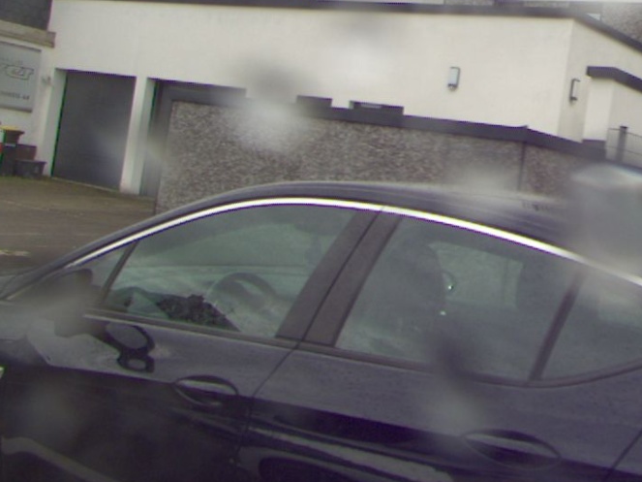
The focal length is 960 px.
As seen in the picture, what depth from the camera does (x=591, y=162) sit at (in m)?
10.5

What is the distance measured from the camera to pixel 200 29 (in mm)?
17555

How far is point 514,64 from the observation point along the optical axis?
13.1m

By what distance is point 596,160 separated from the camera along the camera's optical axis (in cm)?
1052

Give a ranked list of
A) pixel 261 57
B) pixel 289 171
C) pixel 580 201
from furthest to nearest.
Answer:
pixel 261 57, pixel 289 171, pixel 580 201

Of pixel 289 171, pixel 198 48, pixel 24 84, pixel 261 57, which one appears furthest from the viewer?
pixel 24 84

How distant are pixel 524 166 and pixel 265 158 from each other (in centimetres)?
364

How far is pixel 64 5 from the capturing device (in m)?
20.2

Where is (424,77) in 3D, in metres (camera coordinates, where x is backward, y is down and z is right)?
(-14.20, -2.35, 1.56)

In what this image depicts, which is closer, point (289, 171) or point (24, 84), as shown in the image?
point (289, 171)

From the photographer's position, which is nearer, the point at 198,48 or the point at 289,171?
the point at 289,171

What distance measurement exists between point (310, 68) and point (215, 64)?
2.30 m

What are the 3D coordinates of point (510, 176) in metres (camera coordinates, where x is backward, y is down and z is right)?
(-9.55, -0.62, 1.93)

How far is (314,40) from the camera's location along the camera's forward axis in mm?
15738

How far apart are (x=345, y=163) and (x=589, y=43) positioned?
4.25 m

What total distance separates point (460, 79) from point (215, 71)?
5.27 meters

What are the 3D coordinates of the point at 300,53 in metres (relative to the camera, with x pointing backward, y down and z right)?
(-15.92, -2.95, -0.29)

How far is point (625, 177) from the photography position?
439 inches

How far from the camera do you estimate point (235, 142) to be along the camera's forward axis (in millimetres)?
12285

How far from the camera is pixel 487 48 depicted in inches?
529

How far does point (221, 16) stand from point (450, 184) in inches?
331

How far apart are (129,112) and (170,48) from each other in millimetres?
1719

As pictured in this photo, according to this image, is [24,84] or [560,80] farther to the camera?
[24,84]
